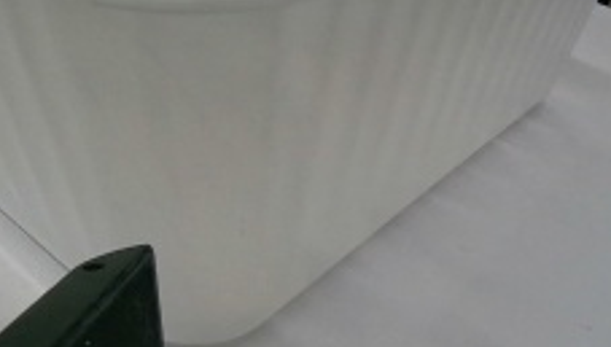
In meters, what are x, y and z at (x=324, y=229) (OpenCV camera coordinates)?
(0.005, 0.015, 0.151)

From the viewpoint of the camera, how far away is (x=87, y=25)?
0.080 meters

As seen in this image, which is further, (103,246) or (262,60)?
(103,246)

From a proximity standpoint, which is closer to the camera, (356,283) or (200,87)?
(200,87)

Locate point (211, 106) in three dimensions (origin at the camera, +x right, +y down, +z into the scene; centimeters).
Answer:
(-1.5, -1.1, 10.0)

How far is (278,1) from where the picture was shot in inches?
3.61

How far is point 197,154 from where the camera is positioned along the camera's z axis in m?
0.105

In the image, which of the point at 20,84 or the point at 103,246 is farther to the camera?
the point at 103,246

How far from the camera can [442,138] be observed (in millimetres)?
183

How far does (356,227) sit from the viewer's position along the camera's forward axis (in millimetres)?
168

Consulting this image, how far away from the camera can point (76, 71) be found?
0.085m

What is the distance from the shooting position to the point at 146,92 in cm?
9.7

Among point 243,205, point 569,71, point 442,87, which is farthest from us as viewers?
point 569,71

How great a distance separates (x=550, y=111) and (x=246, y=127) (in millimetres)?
201

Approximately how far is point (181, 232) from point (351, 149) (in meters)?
0.046

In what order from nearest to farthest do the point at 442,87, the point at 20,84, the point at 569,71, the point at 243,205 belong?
the point at 20,84 < the point at 243,205 < the point at 442,87 < the point at 569,71

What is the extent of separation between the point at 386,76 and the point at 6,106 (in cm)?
7.3

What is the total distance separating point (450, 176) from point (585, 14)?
0.277ft

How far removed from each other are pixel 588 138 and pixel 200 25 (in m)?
0.211

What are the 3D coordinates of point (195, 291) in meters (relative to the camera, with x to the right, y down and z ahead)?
(-0.024, 0.026, 0.128)

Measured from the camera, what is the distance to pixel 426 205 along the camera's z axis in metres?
0.199

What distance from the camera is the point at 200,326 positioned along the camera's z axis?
0.136 meters
